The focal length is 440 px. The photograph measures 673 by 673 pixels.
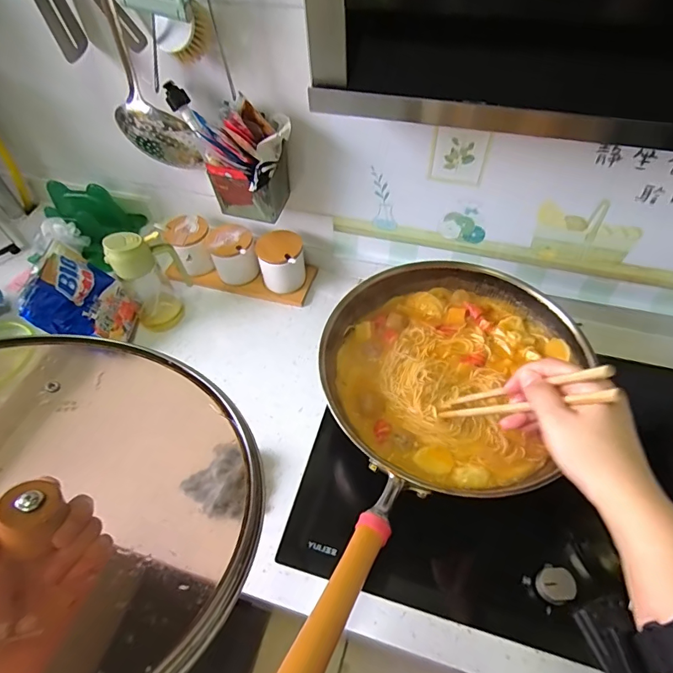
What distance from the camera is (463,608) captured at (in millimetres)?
758

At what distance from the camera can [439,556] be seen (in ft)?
2.58

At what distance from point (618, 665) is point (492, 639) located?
0.27 m

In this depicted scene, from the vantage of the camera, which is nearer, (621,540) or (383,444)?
(621,540)

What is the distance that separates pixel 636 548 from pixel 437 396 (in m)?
0.29

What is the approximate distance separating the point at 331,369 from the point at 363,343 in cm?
6.1

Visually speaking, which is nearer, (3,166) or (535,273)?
(535,273)

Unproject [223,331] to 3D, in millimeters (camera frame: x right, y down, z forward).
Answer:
(-200, -10, 780)

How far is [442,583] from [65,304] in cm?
77.2

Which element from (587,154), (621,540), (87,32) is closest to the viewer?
(621,540)

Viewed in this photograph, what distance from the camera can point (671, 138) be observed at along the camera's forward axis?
63.8 centimetres

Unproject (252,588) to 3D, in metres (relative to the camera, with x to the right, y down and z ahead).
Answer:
(-0.102, 0.306, 0.539)

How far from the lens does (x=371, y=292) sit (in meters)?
0.62

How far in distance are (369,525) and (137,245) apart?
20.73 inches

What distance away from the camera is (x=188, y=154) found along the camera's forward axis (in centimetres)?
70.0

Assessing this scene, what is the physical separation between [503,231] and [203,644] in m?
0.65

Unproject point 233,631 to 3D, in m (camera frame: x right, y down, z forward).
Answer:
(-0.275, 0.783, 1.178)

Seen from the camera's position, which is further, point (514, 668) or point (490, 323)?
point (490, 323)

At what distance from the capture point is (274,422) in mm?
676

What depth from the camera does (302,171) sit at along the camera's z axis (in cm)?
72.6

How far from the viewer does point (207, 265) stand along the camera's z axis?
0.81 m

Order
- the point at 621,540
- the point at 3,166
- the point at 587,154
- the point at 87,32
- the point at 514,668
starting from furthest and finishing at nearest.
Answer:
the point at 3,166 > the point at 87,32 > the point at 587,154 > the point at 514,668 > the point at 621,540

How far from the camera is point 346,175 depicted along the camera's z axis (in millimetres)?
696
